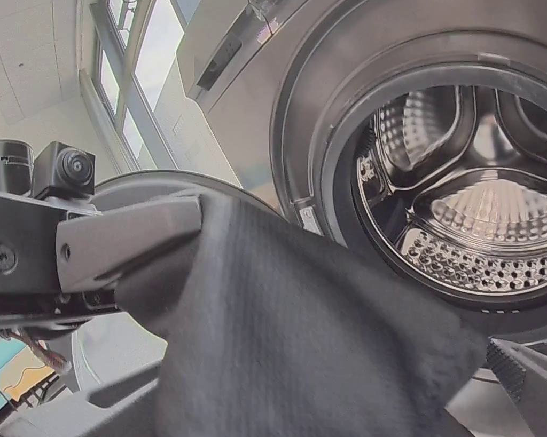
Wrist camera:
Input: Of pixel 423,205 and pixel 460,153, which is a longer way from the camera?
Output: pixel 423,205
Input: How far is it from pixel 359,216 over to pixel 526,316? Roughly is fine.
Output: 254 millimetres
Input: Give me the range from the camera to pixel 169,147. Roughly is fine.
Output: 2514 millimetres
Input: Let me know the depth of pixel 328,153. Roughly is fine.
Output: 285 millimetres
Input: Give me the depth of pixel 526,316. Roughly is fine.
Output: 226 millimetres
Input: From the camera's viewpoint, is pixel 359,216 closer in than pixel 541,54? True or false?
Output: false
Input: How far is pixel 169,147 to pixel 423,205? Roughly is fine.
Output: 2427 millimetres
